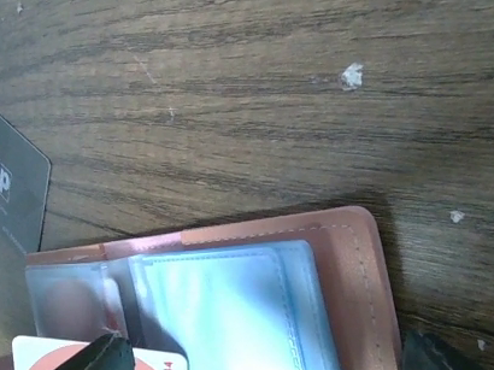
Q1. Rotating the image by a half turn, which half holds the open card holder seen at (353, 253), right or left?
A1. left

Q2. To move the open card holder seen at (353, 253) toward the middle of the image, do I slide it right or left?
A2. left

